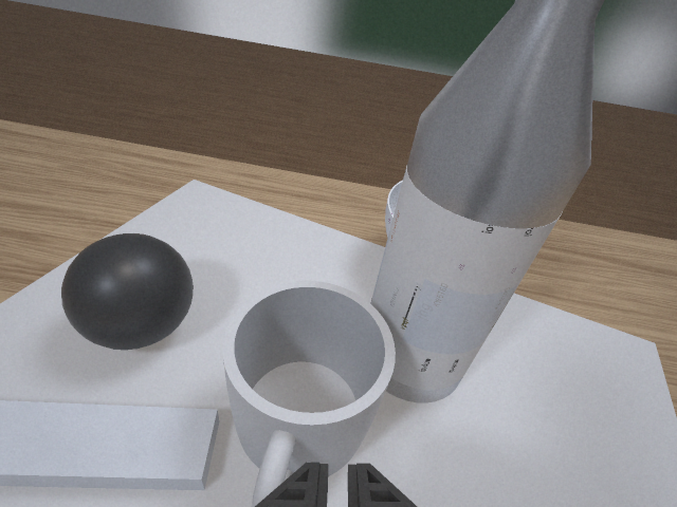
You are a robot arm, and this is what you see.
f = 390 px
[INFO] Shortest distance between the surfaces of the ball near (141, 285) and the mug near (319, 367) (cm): 4
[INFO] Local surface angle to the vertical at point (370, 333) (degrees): 0
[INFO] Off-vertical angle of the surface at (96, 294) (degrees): 41
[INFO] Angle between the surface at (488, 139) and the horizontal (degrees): 64
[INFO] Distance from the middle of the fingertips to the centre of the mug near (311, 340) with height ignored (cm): 7
